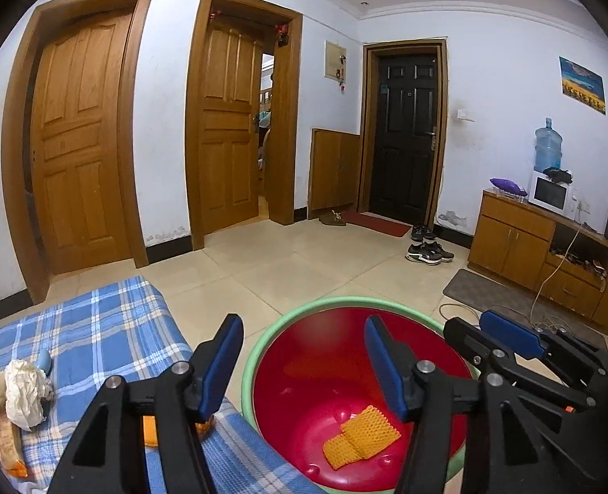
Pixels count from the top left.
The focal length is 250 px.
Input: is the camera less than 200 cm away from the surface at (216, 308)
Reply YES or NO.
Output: YES
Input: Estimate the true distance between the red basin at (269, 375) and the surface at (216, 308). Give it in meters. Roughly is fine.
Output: about 0.96 m
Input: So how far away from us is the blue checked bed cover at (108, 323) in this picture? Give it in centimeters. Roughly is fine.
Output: about 22 cm
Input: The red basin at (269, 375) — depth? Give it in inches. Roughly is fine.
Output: about 10 in
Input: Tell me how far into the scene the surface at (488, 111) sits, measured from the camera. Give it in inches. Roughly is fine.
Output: about 58 in
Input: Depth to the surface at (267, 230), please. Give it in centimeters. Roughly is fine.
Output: about 215 cm
